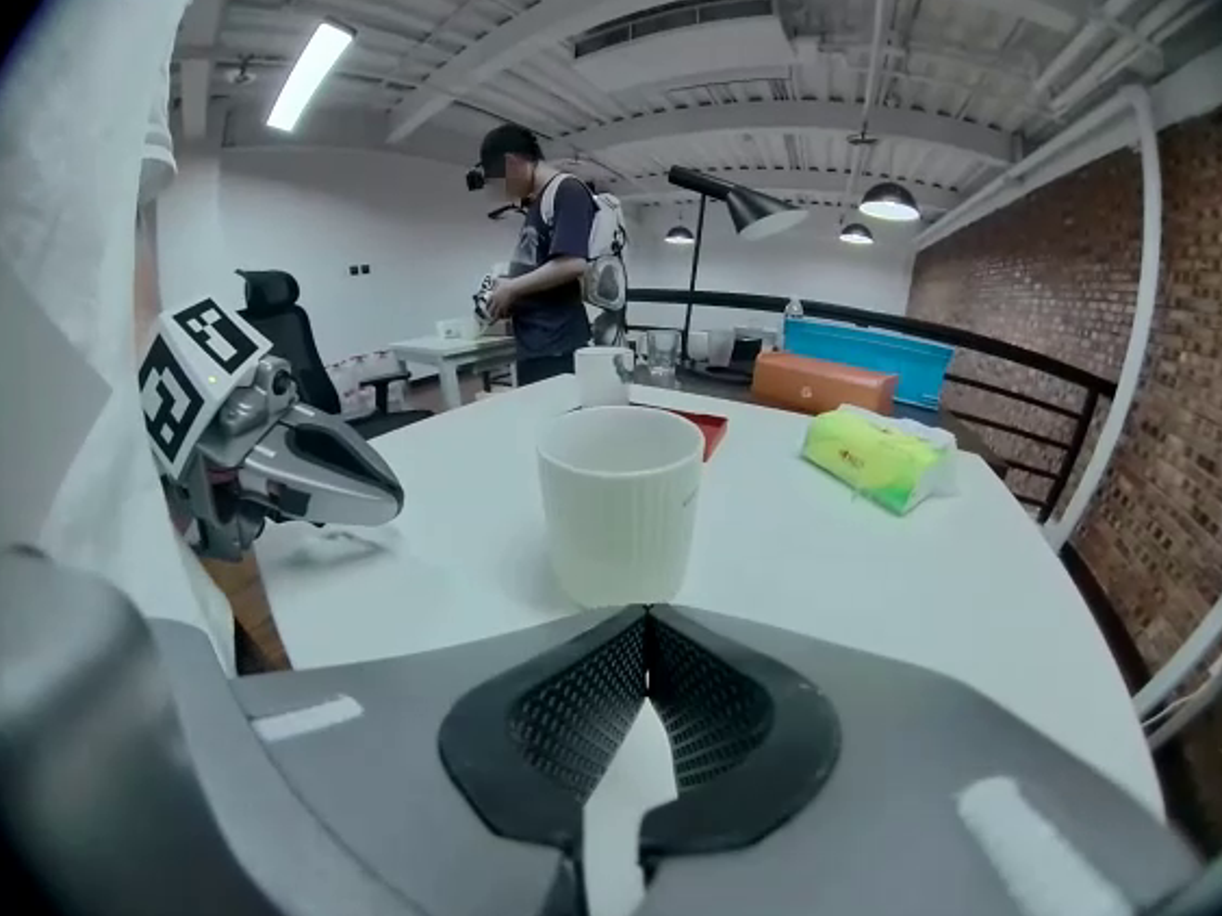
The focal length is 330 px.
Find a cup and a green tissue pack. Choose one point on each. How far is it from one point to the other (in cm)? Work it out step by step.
Cup: at (602, 509), depth ≈ 14.1 cm
Green tissue pack: at (899, 463), depth ≈ 26.2 cm
Offset across the image ≈ 25.6 cm
Depth offset = 26.2 - 14.1 = 12.1 cm
Distance = √(offset across the image² + depth offset²) = √(25.6² + 12.1²) = 28.3 cm
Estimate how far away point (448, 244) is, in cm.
312.3
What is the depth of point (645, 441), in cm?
20.7
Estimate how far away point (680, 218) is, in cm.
516.7
